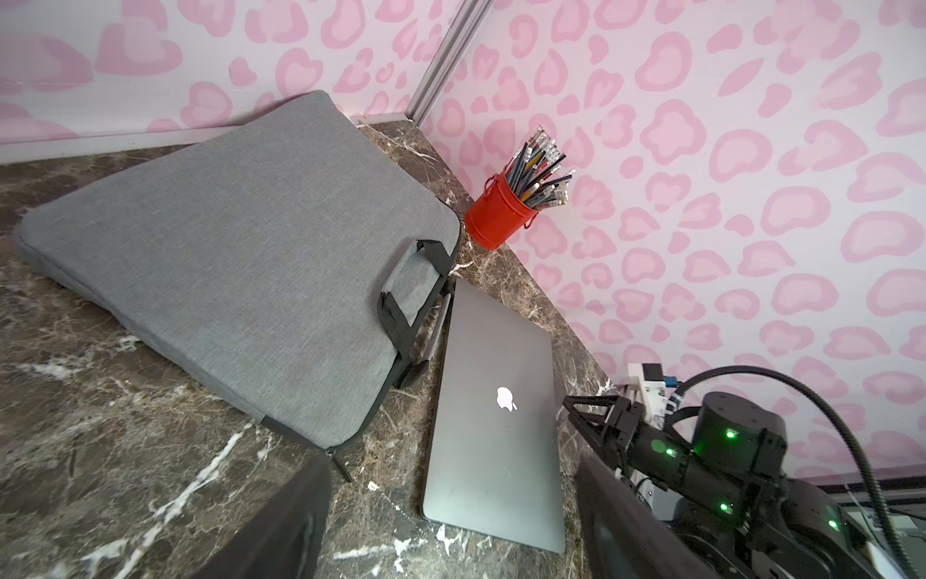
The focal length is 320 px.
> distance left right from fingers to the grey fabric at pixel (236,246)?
left by 21.5 cm
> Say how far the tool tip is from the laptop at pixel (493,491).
34.0 cm
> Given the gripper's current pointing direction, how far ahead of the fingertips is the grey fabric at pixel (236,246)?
24.3 cm
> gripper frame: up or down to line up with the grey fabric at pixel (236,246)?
down
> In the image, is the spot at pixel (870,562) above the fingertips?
no
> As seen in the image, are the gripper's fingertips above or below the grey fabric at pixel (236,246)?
below
